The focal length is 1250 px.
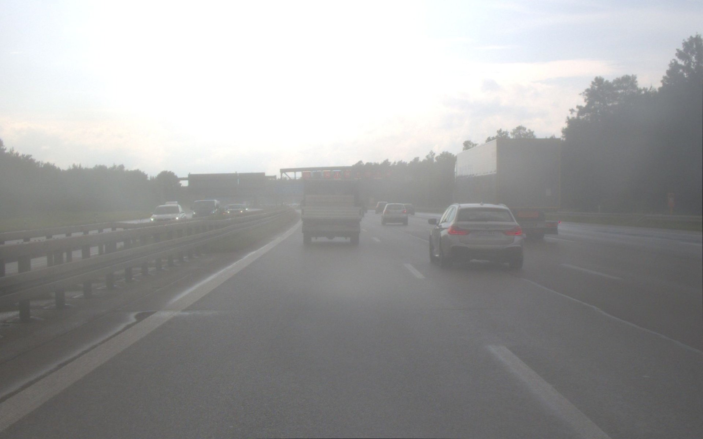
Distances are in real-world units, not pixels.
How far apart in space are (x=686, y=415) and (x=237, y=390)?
3.54 metres

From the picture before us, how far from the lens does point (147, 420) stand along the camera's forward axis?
8.85 m

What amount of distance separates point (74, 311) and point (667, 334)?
26.3ft

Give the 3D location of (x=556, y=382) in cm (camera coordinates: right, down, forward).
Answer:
(172, 138, 1040)

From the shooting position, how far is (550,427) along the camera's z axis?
8511mm

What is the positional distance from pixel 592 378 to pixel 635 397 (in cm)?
101

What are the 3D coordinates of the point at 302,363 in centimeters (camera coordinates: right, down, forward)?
(-43, 138, 1167)

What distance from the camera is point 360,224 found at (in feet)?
137

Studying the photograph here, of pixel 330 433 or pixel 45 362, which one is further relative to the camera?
pixel 45 362

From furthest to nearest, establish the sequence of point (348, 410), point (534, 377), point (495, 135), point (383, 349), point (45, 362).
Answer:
point (495, 135) → point (383, 349) → point (45, 362) → point (534, 377) → point (348, 410)

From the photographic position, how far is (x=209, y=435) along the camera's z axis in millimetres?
8303

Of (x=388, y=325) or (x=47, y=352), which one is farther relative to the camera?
(x=388, y=325)

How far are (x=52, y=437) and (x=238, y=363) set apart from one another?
3932 mm

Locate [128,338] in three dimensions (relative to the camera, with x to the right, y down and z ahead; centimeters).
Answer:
(-246, 137, 1399)

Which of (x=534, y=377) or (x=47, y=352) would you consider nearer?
(x=534, y=377)

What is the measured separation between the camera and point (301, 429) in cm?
852

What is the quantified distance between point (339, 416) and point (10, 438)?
2.19 metres

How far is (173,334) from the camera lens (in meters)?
14.5

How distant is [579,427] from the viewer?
8662mm

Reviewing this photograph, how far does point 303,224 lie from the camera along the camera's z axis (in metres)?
41.8

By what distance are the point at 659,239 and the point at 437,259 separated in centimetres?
2352

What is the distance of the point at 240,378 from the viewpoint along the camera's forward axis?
1074 centimetres

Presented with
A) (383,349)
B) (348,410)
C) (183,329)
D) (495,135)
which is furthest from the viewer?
(495,135)
